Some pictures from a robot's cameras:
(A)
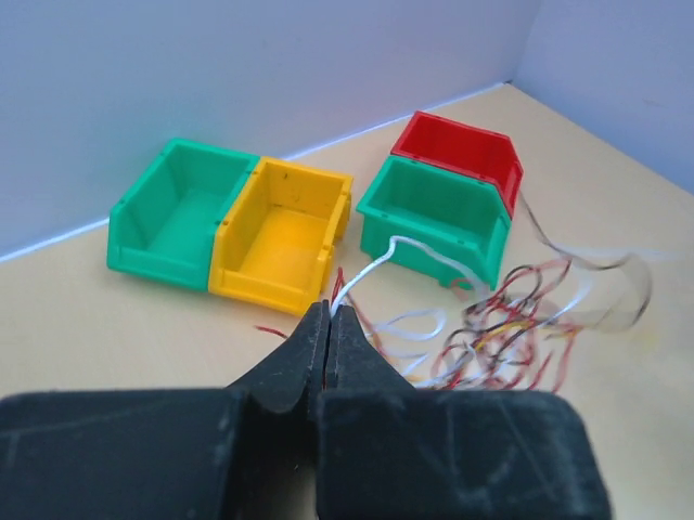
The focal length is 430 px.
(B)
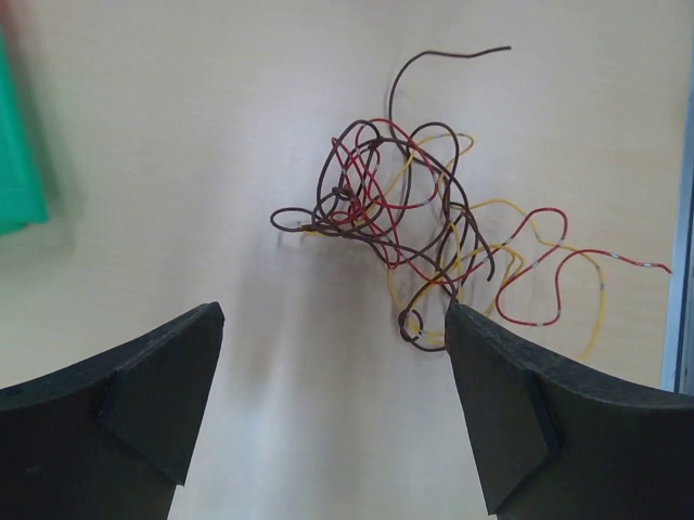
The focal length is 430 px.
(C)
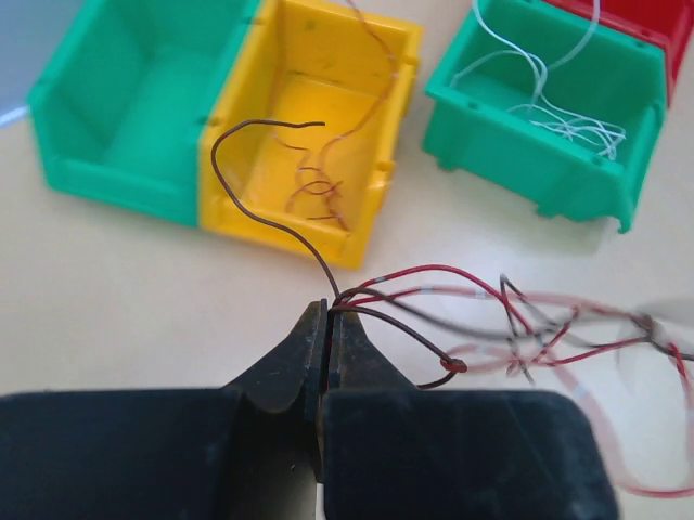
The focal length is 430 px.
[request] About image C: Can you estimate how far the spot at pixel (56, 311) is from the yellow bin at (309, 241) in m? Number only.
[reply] 0.197
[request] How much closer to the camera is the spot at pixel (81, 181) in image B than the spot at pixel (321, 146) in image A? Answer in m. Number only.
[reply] 0.453
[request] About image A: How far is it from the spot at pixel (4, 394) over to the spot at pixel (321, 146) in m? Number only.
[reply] 0.512
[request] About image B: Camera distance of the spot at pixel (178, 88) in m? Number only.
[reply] 0.244
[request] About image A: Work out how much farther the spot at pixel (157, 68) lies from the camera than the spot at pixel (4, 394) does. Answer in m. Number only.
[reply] 0.067
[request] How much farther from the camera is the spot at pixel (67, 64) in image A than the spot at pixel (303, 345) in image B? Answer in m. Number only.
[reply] 0.185
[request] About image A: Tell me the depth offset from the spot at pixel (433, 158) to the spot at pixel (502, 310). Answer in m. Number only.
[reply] -0.155
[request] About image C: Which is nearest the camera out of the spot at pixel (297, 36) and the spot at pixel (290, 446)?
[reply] spot at pixel (290, 446)
